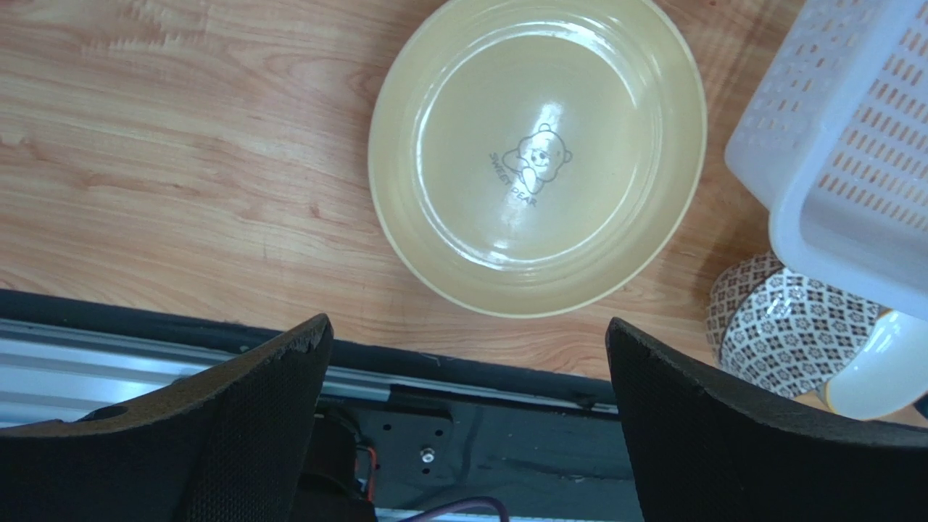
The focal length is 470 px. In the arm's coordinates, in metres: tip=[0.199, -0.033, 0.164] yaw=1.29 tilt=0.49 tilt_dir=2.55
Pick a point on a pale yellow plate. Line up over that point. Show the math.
Pale yellow plate: at (536, 149)
Going straight down, the gripper lands at: (428, 195)
Gap right in the picture ≈ 0.068 m
Gap up in the picture ≈ 0.028 m
Picture right, in the arm's axes = (cos(yaw), sin(yaw)) = (cos(1.29), sin(1.29)) = (0.277, 0.961)
Picture up, in the arm's axes = (-sin(yaw), cos(yaw)) = (-0.961, 0.277)
Move = gap right × picture right + gap up × picture up = 0.068 × (0.277, 0.961) + 0.028 × (-0.961, 0.277) = (-0.008, 0.073) m
Target = tip + move = (0.199, -0.033) + (-0.008, 0.073) = (0.191, 0.040) m
Length of the move = √((-0.008)² + 0.073²) = 0.073 m
Lined up already (within 0.02 m)? 0.073 ≥ 0.02, so no
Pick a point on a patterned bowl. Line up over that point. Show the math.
Patterned bowl: at (787, 325)
Going straight down, the gripper lands at: (428, 195)
Gap right in the picture ≈ 0.229 m
Gap up in the picture ≈ -0.079 m
Picture right, in the arm's axes = (cos(yaw), sin(yaw)) = (cos(1.29), sin(1.29)) = (0.277, 0.961)
Picture up, in the arm's axes = (-sin(yaw), cos(yaw)) = (-0.961, 0.277)
Move = gap right × picture right + gap up × picture up = 0.229 × (0.277, 0.961) + (-0.079) × (-0.961, 0.277) = (0.139, 0.198) m
Target = tip + move = (0.199, -0.033) + (0.139, 0.198) = (0.338, 0.165) m
Length of the move = √(0.139² + 0.198²) = 0.242 m
Lined up already (within 0.02 m)? 0.242 ≥ 0.02, so no
